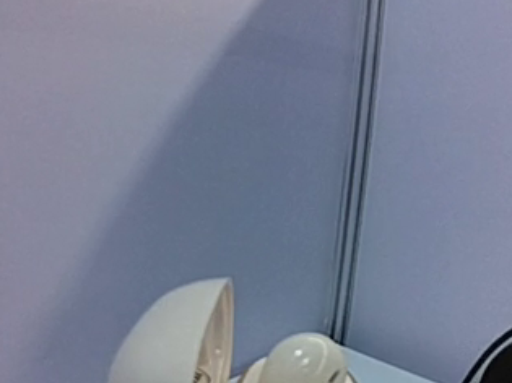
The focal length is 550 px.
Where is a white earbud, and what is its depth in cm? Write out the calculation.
Position in the image: (304, 367)
Edges: (262, 370), (345, 370)
Span in pixels = 345 − 262 = 83 px
Physical span ≈ 1.4 cm
Depth = focal length × physical span ÷ span in pixels = 550 × 1.4 ÷ 83 = 9.3 cm
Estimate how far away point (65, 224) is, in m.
0.571
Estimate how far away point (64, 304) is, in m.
0.588
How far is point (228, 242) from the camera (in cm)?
78.0
